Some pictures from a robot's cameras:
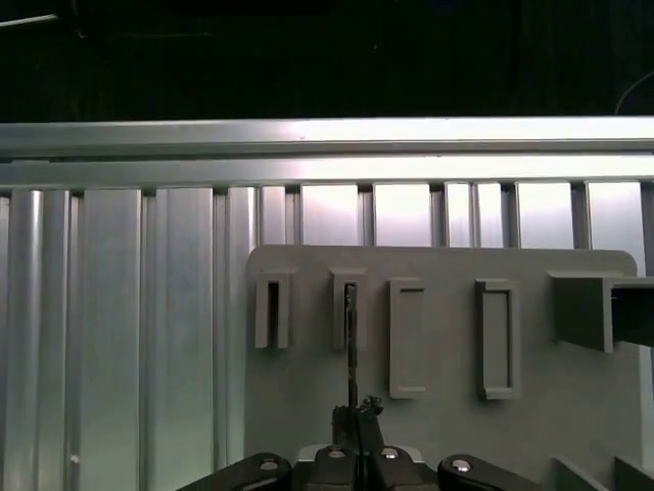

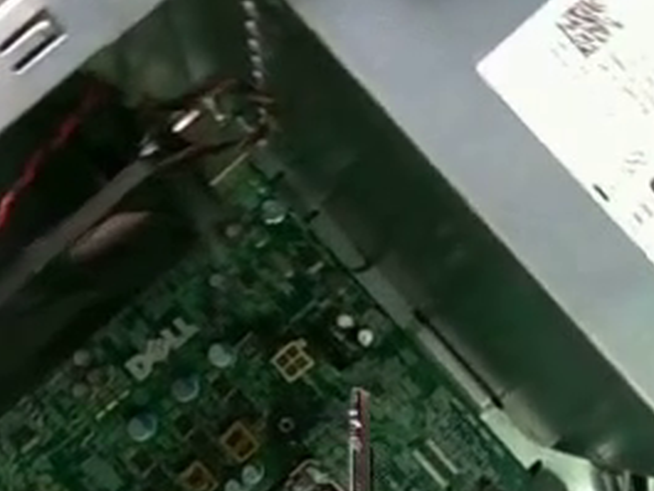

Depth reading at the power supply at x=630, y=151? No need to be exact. Looks like 19 cm.
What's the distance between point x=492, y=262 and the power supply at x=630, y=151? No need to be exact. They're about 3 cm apart.
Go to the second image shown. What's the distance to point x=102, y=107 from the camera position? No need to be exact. 19 cm from the camera.
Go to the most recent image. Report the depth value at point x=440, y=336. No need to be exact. Depth: 33 cm.
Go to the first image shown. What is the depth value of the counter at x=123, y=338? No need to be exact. Looks like 21 cm.
